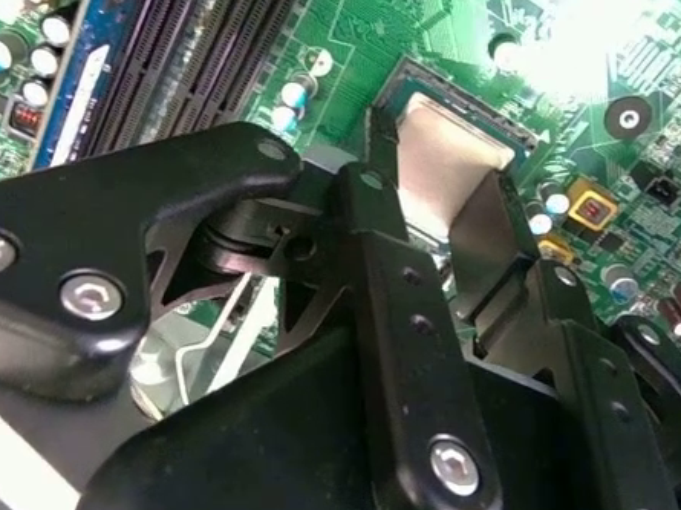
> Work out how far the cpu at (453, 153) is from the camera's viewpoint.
Roughly 6.1 in.
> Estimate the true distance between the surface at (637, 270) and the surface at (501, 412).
4.7 in
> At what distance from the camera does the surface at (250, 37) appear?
5.8 in, roughly.
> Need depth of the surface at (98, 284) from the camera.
2.8 in.
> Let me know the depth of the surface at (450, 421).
It's 2.8 in away.
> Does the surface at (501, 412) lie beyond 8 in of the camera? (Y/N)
N
